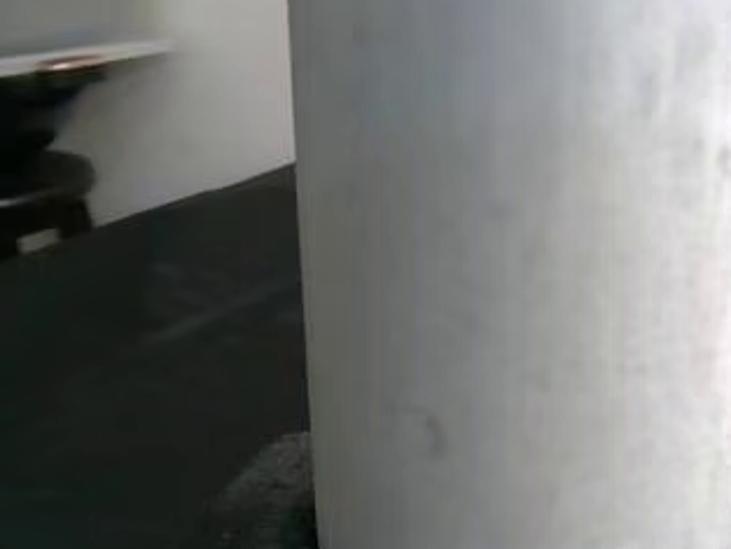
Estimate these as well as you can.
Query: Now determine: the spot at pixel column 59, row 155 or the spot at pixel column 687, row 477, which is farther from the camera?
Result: The spot at pixel column 59, row 155.
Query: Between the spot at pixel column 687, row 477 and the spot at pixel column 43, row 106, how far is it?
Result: Approx. 92.0 centimeters.
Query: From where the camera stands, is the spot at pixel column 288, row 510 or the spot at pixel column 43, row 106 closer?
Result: The spot at pixel column 288, row 510.
